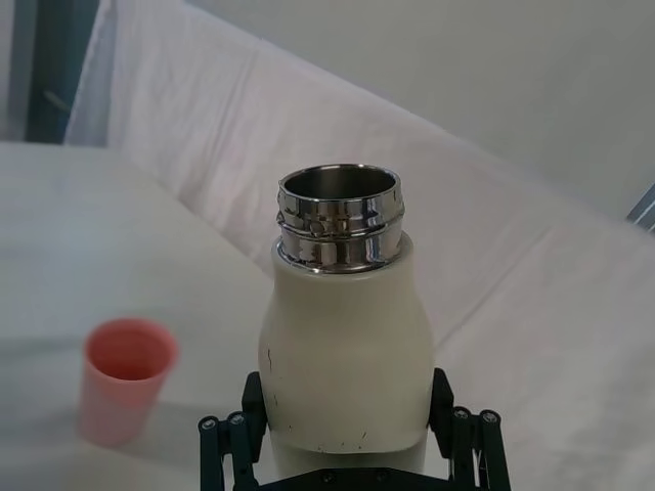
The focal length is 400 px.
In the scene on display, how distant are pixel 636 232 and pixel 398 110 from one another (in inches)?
12.95

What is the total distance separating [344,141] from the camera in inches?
24.00

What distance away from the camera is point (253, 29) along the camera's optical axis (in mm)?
934

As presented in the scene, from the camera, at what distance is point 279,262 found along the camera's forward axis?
0.442 ft

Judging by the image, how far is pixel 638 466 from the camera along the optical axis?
0.478 meters

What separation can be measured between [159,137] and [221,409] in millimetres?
627

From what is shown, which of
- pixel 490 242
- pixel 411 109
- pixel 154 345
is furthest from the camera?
pixel 411 109

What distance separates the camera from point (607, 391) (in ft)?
1.576

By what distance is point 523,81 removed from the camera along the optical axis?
2.258 feet

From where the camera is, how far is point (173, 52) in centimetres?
76.3

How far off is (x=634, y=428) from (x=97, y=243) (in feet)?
2.303

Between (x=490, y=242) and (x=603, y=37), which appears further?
(x=603, y=37)

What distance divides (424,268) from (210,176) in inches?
17.41

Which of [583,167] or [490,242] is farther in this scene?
[583,167]

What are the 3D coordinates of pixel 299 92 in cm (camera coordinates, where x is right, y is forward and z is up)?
(-5.1, 64.0, 25.4)

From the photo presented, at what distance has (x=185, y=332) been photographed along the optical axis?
456mm

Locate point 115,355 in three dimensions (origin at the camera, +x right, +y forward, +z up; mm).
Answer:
(-174, 323, -84)

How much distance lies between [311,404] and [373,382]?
23 millimetres

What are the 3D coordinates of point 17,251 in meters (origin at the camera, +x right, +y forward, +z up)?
(-0.357, 0.454, 0.001)

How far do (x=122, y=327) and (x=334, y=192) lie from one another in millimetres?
251

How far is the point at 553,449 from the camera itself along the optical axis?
20.54 inches

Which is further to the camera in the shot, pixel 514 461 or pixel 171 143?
pixel 171 143

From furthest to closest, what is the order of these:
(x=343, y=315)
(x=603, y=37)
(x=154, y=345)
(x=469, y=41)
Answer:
(x=469, y=41), (x=603, y=37), (x=154, y=345), (x=343, y=315)
